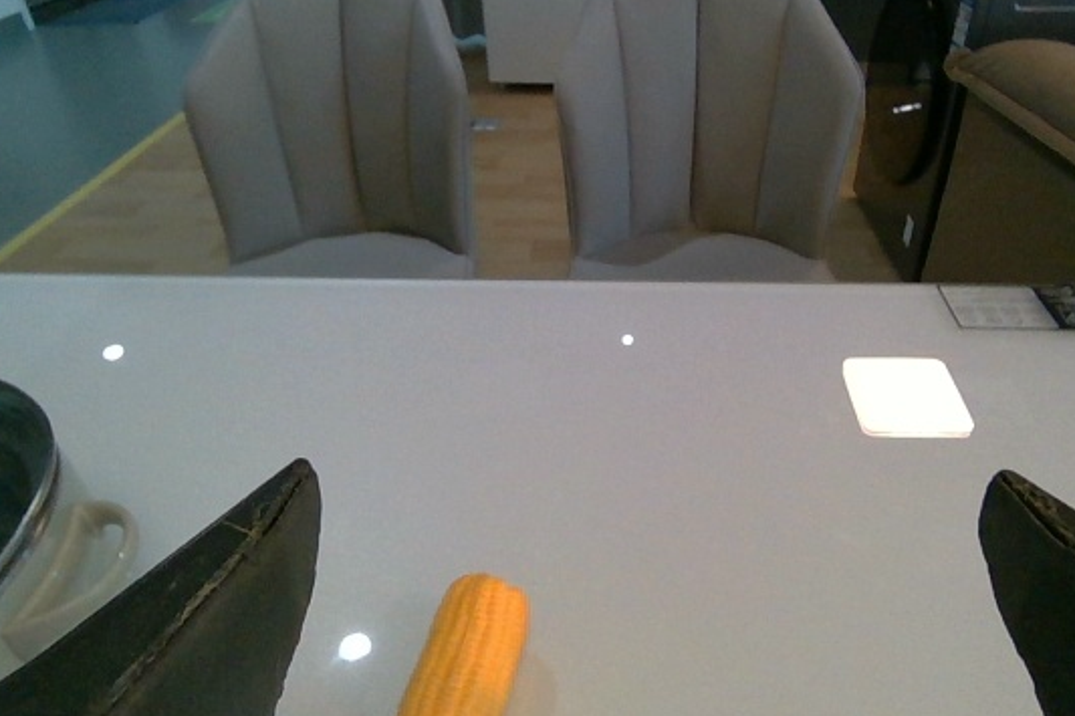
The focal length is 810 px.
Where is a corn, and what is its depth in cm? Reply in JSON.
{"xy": [456, 678], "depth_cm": 38.7}
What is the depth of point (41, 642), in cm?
34.7
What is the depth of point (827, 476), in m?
0.581
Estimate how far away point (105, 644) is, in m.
0.068
